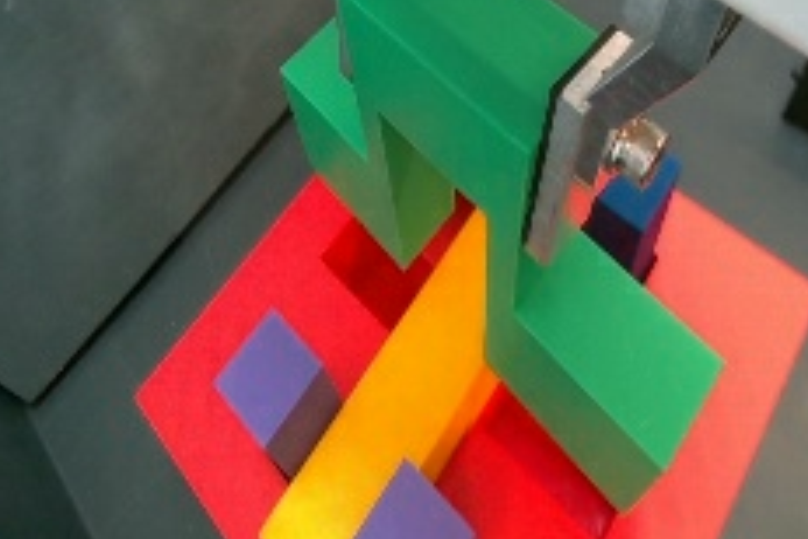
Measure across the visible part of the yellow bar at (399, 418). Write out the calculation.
True span ≈ 4.4 cm
Opposite edges: (354, 390), (453, 451)
Apparent span = √((453 - 354)² + (451 - 390)²) = 116 px
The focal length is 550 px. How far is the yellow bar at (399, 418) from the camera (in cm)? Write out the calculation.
Distance = focal length · true span / apparent span = 550 · 4.4 / 116 = 20.9 cm
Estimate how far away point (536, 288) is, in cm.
17.2
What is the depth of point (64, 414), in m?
0.33
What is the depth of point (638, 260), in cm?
22.1
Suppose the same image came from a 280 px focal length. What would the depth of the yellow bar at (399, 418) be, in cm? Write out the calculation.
Distance = focal length · true span / apparent span = 280 · 4.4 / 116 = 10.6 cm
